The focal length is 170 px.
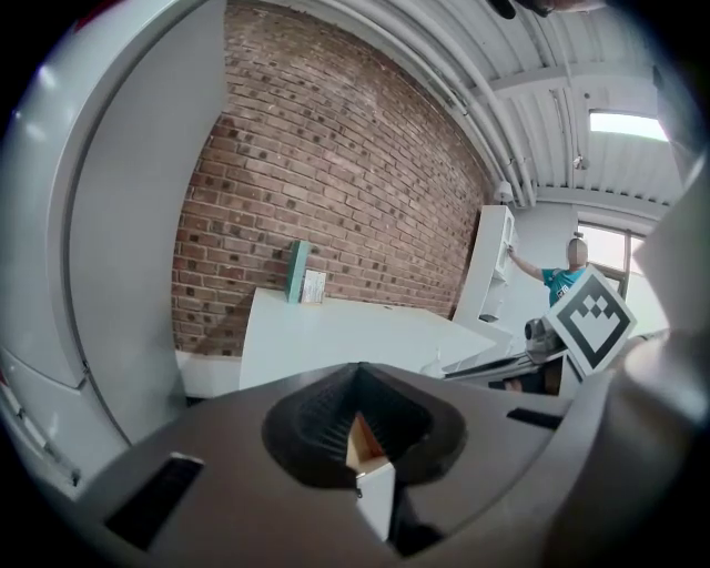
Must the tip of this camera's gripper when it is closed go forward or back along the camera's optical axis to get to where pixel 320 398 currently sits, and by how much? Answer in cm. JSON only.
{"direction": "back", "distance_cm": 3.9}

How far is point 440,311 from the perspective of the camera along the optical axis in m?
1.503

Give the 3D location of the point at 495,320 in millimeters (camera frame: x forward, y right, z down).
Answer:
(1492, 1531, 383)

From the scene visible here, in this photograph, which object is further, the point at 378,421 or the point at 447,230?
the point at 447,230

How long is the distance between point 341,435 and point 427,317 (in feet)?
3.579

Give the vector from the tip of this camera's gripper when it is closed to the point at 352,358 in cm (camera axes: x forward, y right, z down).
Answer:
(27.2, -1.5, 12.4)

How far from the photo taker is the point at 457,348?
61.3cm

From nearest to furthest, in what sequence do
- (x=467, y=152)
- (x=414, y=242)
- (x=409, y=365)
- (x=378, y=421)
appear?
1. (x=378, y=421)
2. (x=409, y=365)
3. (x=414, y=242)
4. (x=467, y=152)

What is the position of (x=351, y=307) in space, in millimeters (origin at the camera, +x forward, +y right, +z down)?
(807, -20, 111)

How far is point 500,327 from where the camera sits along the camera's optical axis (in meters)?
1.240

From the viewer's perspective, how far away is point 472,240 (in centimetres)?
151.7

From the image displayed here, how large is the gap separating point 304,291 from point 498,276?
1.984m

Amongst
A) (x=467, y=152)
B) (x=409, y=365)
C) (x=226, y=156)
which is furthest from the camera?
(x=467, y=152)

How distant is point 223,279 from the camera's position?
602mm

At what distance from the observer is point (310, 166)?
654 millimetres

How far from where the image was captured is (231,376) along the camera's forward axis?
68.5 centimetres

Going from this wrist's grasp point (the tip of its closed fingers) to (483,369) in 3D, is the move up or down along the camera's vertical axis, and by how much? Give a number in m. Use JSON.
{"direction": "down", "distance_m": 0.025}

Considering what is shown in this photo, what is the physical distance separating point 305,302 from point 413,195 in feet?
3.072

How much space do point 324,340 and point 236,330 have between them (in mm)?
535

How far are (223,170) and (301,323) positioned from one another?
683mm

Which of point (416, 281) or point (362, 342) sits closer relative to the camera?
point (362, 342)

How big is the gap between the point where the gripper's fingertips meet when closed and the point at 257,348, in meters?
0.296

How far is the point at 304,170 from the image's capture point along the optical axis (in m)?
0.647

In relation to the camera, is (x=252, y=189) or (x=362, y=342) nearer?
(x=362, y=342)

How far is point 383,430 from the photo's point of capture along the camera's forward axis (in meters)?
0.078

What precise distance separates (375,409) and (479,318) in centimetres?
178.1

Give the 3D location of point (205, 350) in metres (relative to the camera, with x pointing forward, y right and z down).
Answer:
(0.609, -0.713, 0.310)
